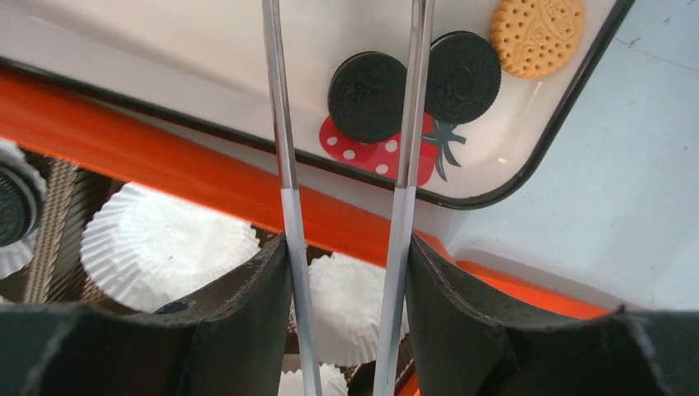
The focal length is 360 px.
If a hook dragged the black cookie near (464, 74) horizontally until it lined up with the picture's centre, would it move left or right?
left
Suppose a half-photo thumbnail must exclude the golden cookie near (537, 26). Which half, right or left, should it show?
left
